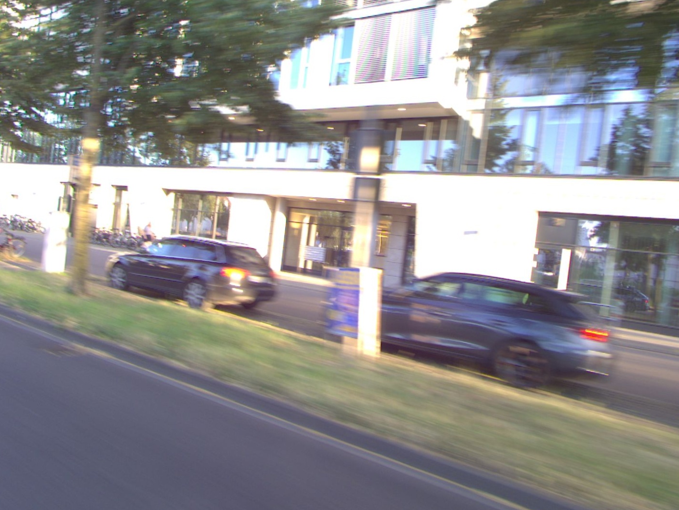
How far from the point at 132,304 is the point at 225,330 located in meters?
2.92

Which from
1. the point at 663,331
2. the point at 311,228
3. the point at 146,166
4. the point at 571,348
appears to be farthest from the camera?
the point at 146,166

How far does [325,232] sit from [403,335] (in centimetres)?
2141

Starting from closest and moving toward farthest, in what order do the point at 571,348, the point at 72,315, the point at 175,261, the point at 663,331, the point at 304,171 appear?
the point at 571,348 < the point at 72,315 < the point at 175,261 < the point at 663,331 < the point at 304,171

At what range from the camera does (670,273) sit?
1522 centimetres

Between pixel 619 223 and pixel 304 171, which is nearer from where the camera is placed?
pixel 619 223

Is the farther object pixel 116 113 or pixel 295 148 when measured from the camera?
pixel 116 113

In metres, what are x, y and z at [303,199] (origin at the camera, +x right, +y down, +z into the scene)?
(-1.78, -2.64, 23.40)

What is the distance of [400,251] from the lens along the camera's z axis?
22.0 meters

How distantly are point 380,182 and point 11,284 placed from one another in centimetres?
690

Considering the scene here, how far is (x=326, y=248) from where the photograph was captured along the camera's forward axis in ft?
94.3

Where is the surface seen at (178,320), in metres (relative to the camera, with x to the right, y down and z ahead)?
(-2.43, 0.94, 7.10)

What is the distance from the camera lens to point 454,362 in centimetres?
779

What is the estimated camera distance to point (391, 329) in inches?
293

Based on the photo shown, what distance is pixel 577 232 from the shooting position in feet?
53.8

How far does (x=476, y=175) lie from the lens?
18.3 m

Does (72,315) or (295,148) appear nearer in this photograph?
(72,315)

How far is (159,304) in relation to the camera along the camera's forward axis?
8996mm

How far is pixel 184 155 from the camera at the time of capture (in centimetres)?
2930

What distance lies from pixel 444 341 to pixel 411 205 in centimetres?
1356

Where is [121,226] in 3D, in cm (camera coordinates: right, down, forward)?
(-1427, -178, 3097)

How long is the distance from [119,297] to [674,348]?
13424 mm

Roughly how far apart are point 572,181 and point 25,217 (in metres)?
35.6
